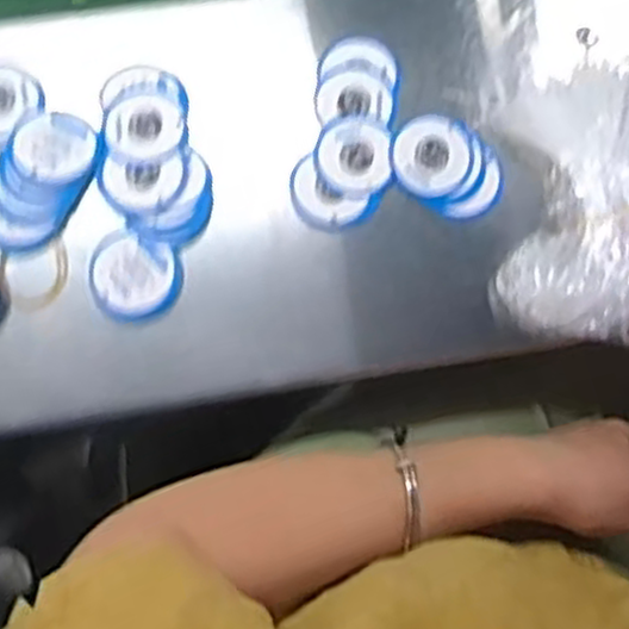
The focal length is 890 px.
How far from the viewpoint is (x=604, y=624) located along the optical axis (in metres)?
0.340

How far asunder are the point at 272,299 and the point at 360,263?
53mm

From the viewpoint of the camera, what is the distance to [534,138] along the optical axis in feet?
1.628

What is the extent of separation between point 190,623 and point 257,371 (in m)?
0.202

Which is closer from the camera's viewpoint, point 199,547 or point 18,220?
point 199,547

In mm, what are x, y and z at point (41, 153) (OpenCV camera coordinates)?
(-154, -92, 508)

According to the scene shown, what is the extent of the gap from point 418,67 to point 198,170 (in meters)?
0.143

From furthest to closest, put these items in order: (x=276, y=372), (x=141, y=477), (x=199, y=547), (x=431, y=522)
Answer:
(x=141, y=477) → (x=276, y=372) → (x=431, y=522) → (x=199, y=547)

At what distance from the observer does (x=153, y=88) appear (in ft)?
1.694

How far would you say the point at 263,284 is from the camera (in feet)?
1.638

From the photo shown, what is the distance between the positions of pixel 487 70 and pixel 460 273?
0.407 ft

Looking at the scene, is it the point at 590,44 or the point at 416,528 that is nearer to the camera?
the point at 416,528

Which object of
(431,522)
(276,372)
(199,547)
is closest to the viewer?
(199,547)

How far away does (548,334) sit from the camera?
0.481 meters

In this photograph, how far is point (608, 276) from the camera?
18.23 inches

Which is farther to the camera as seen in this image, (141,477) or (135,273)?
(141,477)

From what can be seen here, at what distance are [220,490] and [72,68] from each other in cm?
26.3

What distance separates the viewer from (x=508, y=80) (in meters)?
0.510

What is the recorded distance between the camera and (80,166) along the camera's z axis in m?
0.509

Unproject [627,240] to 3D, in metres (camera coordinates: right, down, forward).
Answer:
(0.168, -0.040, 0.467)

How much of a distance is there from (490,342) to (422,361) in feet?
0.130

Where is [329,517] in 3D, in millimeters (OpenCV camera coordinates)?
(8, 95, 435)

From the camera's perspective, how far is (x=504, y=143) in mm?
507
